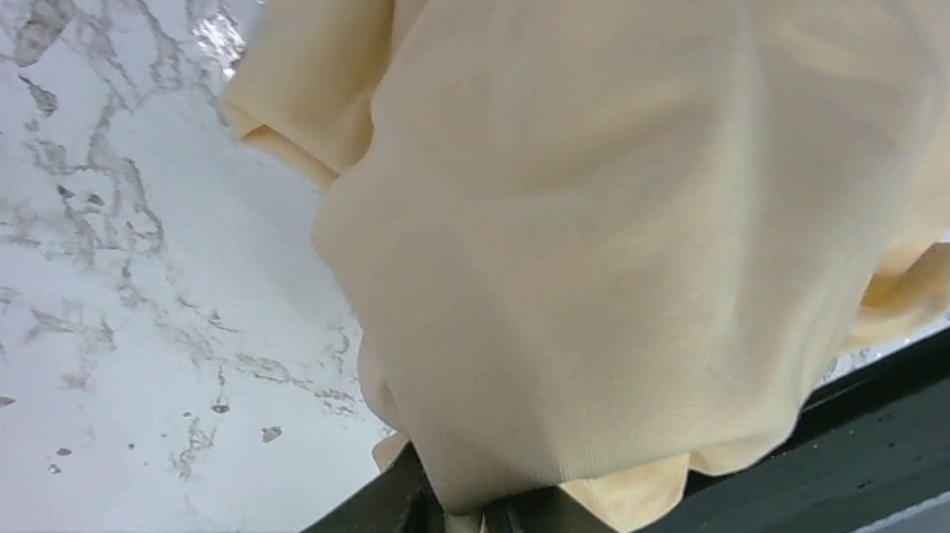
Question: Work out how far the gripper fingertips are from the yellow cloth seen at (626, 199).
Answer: 6.8 cm.

